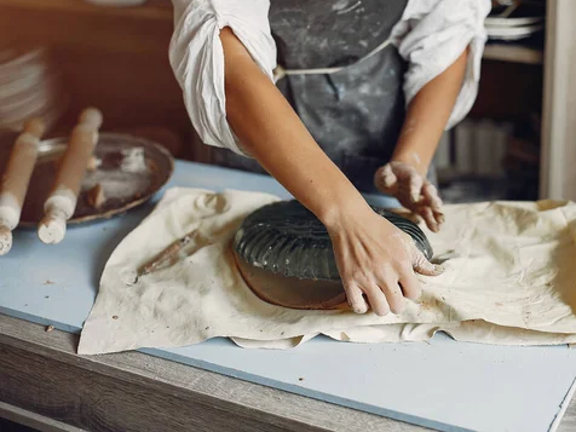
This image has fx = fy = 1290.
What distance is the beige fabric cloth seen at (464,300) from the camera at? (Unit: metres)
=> 1.954
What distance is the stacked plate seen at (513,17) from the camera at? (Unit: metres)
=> 2.926
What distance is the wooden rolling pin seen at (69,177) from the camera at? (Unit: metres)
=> 2.285
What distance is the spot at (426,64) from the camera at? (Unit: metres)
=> 2.371
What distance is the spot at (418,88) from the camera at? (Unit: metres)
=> 2.400
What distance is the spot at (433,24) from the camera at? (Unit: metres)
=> 2.345
